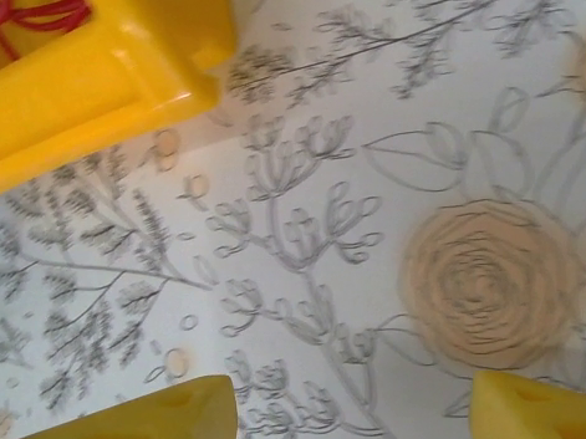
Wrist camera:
**Estimate the straight-line distance from the gripper tips to the yellow bin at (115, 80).**
around 0.088 metres

